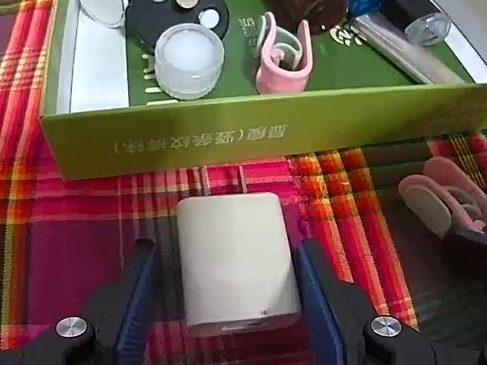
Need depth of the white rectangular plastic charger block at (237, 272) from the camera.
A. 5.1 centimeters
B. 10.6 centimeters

B

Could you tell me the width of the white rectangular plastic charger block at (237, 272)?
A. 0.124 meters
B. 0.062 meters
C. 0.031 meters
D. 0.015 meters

C

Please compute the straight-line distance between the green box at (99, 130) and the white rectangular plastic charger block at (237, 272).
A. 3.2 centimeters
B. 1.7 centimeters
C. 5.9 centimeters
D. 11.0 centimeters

C

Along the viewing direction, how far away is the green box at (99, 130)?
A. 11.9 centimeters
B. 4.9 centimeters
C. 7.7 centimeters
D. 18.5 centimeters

A

